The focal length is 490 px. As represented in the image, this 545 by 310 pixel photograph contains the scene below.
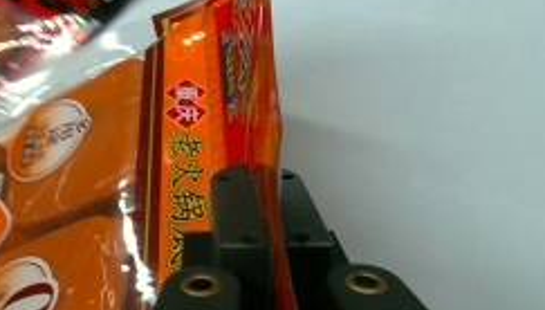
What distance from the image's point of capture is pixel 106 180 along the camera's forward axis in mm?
171

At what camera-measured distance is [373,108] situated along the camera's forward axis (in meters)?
0.211

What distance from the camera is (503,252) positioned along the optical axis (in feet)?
0.540

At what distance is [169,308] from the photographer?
0.062 meters

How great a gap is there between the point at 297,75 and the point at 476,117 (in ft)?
0.254

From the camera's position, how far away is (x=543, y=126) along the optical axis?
19.3 cm

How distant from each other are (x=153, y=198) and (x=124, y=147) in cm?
2.9

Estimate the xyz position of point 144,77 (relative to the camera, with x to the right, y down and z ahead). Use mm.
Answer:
(-51, -31, 190)

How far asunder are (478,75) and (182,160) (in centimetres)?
13.0

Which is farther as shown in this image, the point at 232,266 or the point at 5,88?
the point at 5,88

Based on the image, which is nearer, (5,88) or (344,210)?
(344,210)

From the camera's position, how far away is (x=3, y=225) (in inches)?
7.01

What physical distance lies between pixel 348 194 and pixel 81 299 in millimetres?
101

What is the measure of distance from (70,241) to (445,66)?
0.553 ft

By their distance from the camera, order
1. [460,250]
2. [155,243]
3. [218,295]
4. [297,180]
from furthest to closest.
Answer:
[460,250]
[155,243]
[297,180]
[218,295]

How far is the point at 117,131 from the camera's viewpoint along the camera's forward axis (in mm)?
181

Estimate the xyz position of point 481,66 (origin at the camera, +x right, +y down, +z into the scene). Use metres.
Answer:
(0.086, -0.037, 0.217)

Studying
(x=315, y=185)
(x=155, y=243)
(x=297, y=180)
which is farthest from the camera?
(x=315, y=185)

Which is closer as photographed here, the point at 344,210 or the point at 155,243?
the point at 155,243

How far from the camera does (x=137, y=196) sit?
6.35 inches

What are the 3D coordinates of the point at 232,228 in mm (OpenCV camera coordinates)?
(-7, 12, 81)

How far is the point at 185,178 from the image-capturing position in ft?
0.519

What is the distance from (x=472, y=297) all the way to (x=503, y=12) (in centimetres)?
14.0
